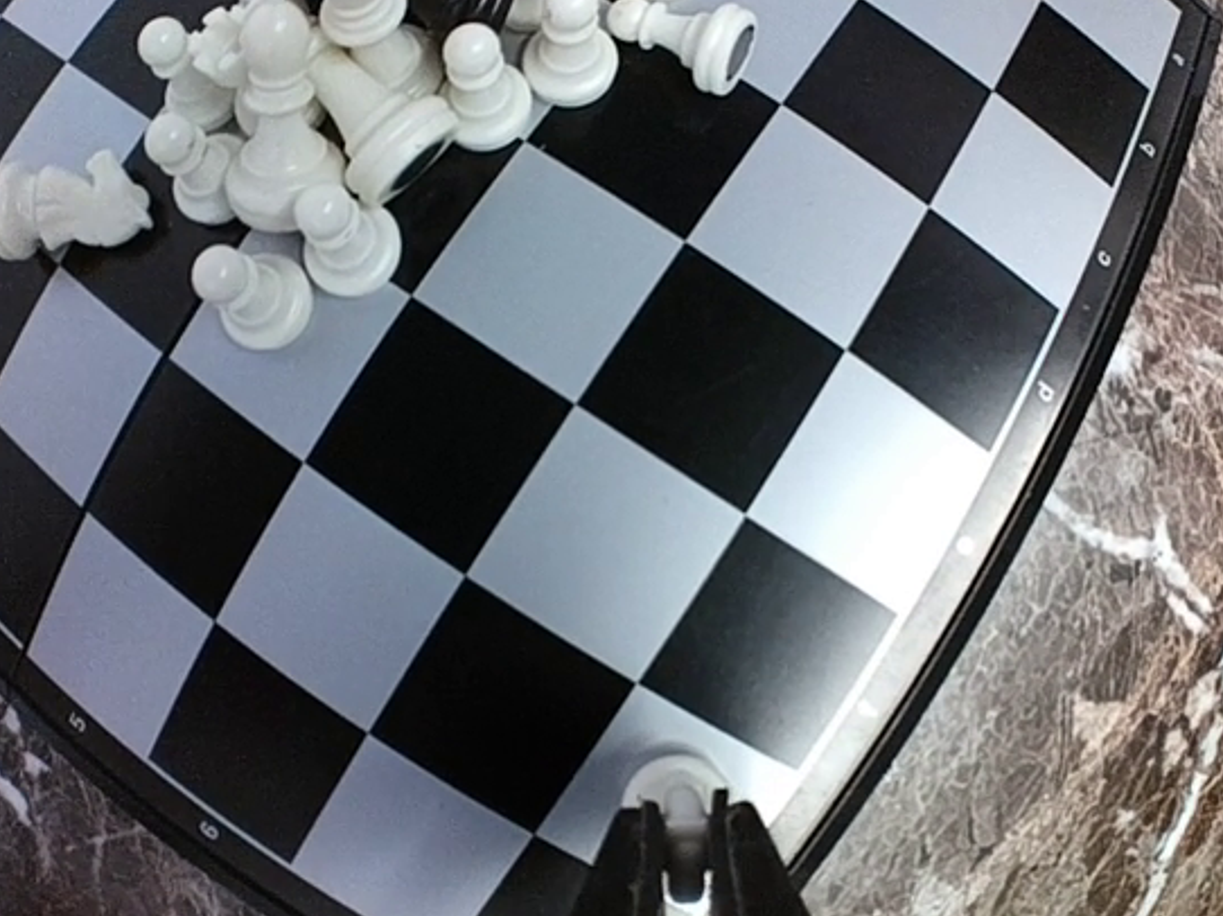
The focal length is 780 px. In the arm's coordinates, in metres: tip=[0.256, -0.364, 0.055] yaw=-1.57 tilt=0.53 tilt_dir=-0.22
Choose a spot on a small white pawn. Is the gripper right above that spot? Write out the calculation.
Small white pawn: pixel (490, 95)
Where the gripper would land: (687, 835)
Offset right in the image ≈ -0.027 m
Offset up in the image ≈ 0.105 m
Image right, in the arm's axes = (cos(yaw), sin(yaw)) = (cos(-1.57), sin(-1.57)) = (0.001, -1.000)
Image up, in the arm's axes = (-sin(yaw), cos(yaw)) = (1.000, 0.001)
Move = offset right × image right + offset up × image up = -0.027 × (0.001, -1.000) + 0.105 × (1.000, 0.001) = (0.105, 0.027) m
Goal = tip + move = (0.256, -0.364) + (0.105, 0.027) = (0.361, -0.337) m
Distance to move = √(0.105² + 0.027²) = 0.108 m
Lined up (within 0.02 m)? 0.108 ≥ 0.02, so no
